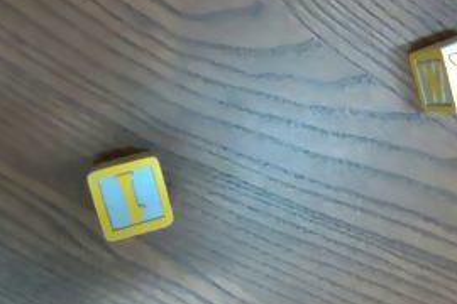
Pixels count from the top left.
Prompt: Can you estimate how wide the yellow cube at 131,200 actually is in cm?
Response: 3.1 centimeters

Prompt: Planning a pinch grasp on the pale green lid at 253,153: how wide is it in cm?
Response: not found

